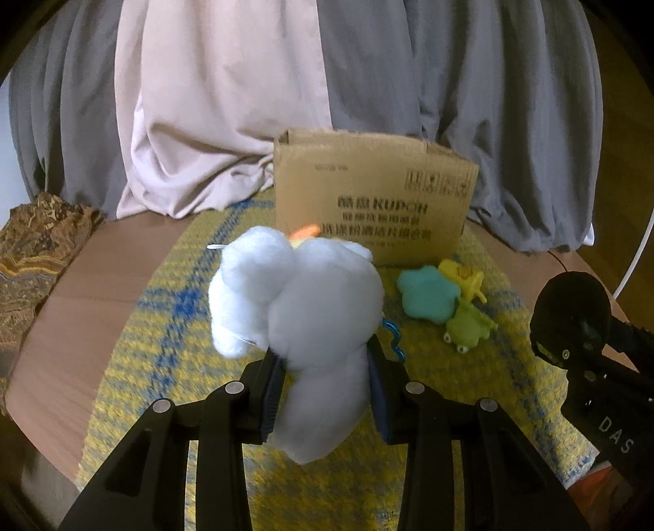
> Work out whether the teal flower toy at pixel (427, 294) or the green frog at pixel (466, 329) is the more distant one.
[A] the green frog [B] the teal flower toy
B
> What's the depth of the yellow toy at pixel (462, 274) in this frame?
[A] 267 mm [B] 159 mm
A
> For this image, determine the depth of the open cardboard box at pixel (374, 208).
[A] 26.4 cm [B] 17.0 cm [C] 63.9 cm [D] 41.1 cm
A
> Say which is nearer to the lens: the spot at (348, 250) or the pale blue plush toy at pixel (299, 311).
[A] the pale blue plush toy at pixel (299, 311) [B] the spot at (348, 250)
A
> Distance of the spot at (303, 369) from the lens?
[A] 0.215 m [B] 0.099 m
B
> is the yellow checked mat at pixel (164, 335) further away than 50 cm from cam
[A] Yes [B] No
B
